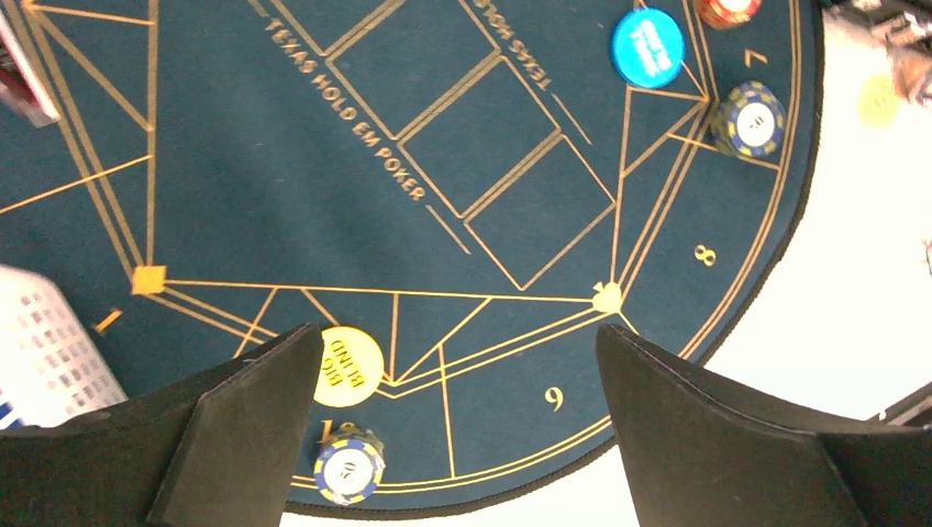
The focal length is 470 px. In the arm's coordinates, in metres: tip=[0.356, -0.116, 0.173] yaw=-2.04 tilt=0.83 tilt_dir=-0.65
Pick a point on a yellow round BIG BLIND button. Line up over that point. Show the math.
Yellow round BIG BLIND button: at (354, 361)
Where the gripper would land: (417, 283)
Offset right in the picture ≈ -0.040 m
Offset up in the picture ≈ -0.048 m
Picture right, in the arm's axes = (cos(yaw), sin(yaw)) = (cos(-2.04), sin(-2.04)) = (-0.452, -0.892)
Picture up, in the arm's axes = (-sin(yaw), cos(yaw)) = (0.892, -0.452)
Move = offset right × picture right + offset up × picture up = -0.040 × (-0.452, -0.892) + (-0.048) × (0.892, -0.452) = (-0.025, 0.057) m
Goal = tip + move = (0.356, -0.116) + (-0.025, 0.057) = (0.331, -0.059) m
Length of the move = √((-0.025)² + 0.057²) = 0.062 m
Lined up to begin with (within 0.02 m)? 0.062 ≥ 0.02, so no
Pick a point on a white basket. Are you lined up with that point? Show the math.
White basket: at (59, 384)
Where the gripper would land: (417, 283)
Offset right in the picture ≈ -0.165 m
Offset up in the picture ≈ -0.037 m
Picture right, in the arm's axes = (cos(yaw), sin(yaw)) = (cos(-2.04), sin(-2.04)) = (-0.452, -0.892)
Picture up, in the arm's axes = (-sin(yaw), cos(yaw)) = (0.892, -0.452)
Move = offset right × picture right + offset up × picture up = -0.165 × (-0.452, -0.892) + (-0.037) × (0.892, -0.452) = (0.042, 0.164) m
Goal = tip + move = (0.356, -0.116) + (0.042, 0.164) = (0.398, 0.048) m
Length of the move = √(0.042² + 0.164²) = 0.169 m
Lined up (within 0.02 m)? 0.169 ≥ 0.02, so no
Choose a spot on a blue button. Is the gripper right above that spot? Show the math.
Blue button: at (648, 46)
Where the gripper would land: (417, 283)
Offset right in the picture ≈ 0.151 m
Offset up in the picture ≈ 0.155 m
Picture right, in the arm's axes = (cos(yaw), sin(yaw)) = (cos(-2.04), sin(-2.04)) = (-0.452, -0.892)
Picture up, in the arm's axes = (-sin(yaw), cos(yaw)) = (0.892, -0.452)
Move = offset right × picture right + offset up × picture up = 0.151 × (-0.452, -0.892) + 0.155 × (0.892, -0.452) = (0.070, -0.205) m
Goal = tip + move = (0.356, -0.116) + (0.070, -0.205) = (0.426, -0.321) m
Length of the move = √(0.070² + (-0.205)²) = 0.217 m
Lined up (within 0.02 m)? 0.217 ≥ 0.02, so no
